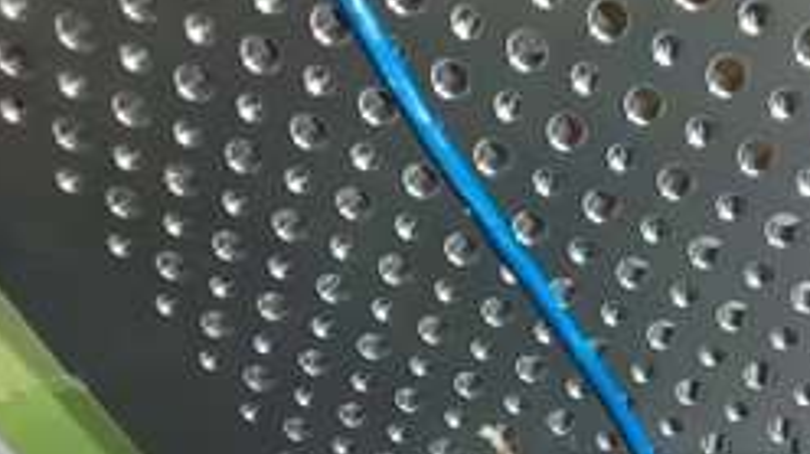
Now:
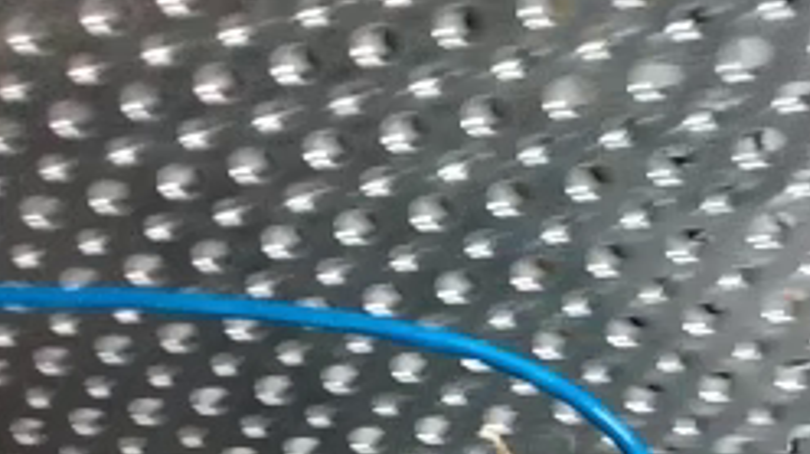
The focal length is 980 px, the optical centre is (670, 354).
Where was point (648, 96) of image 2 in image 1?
out of view
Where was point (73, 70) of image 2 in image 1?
out of view
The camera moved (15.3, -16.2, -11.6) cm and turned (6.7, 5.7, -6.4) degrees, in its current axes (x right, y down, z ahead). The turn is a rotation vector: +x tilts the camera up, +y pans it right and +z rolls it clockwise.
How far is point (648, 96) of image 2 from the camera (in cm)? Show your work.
In image 1: out of view, so can't triangulate
Estimated depth ≈ 22.1 cm
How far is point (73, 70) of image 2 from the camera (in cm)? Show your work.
In image 1: out of view, so can't triangulate
Estimated depth ≈ 23.2 cm
